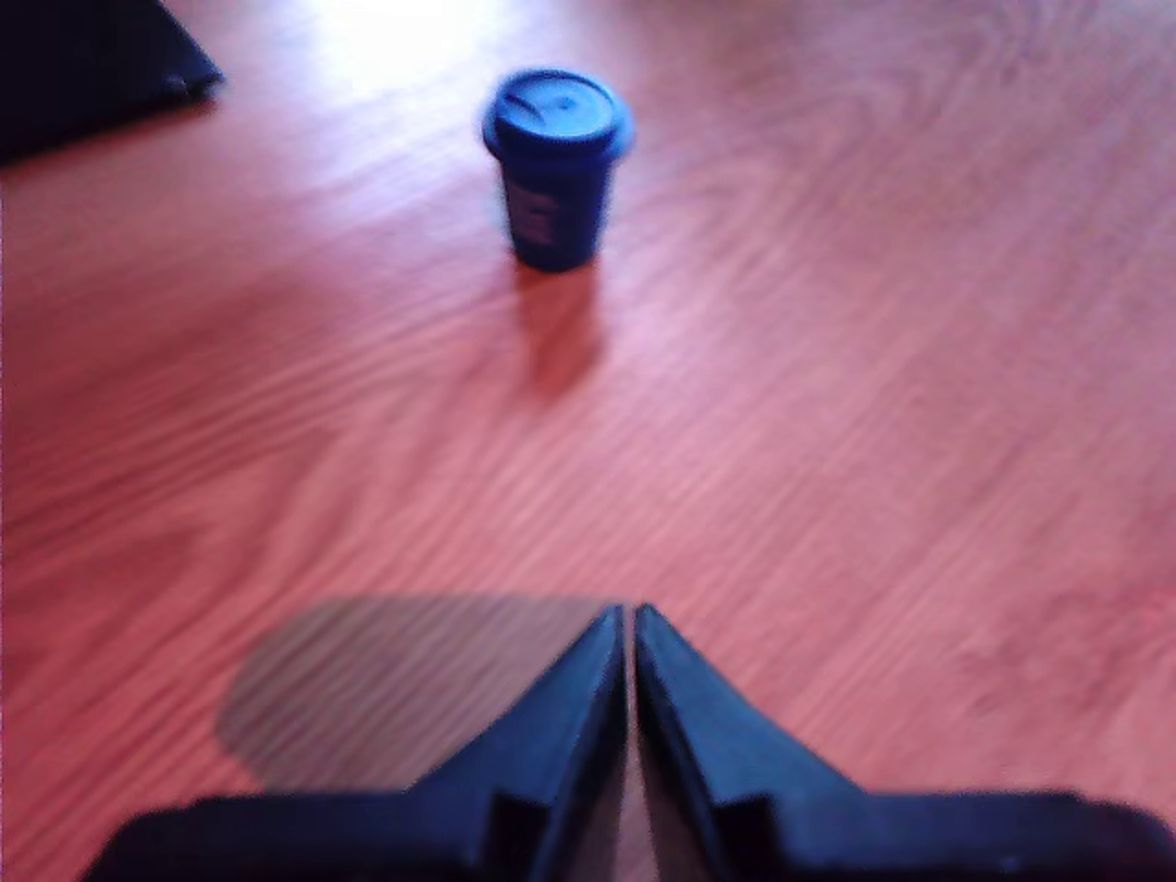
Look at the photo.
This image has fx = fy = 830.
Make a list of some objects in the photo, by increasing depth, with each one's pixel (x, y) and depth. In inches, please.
blue cup with lid: [557, 136], 7.3 in
black laptop: [70, 68], 9.8 in

